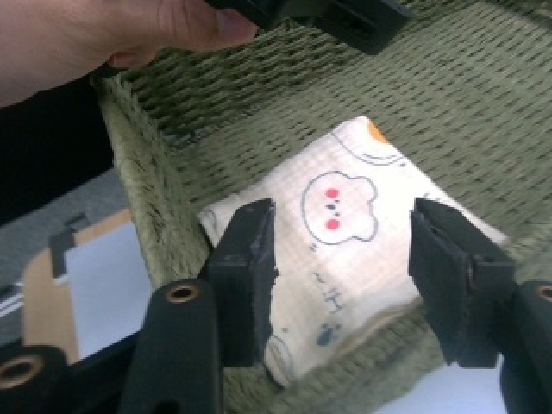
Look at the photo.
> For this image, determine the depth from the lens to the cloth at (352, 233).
0.225 m
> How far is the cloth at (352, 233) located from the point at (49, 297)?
0.243 m
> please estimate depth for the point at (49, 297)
0.308 m
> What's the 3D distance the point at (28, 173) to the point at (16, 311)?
0.404 m
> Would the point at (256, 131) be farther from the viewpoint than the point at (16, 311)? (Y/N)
N
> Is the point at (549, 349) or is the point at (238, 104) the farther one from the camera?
The point at (238, 104)
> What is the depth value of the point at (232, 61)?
0.303 m
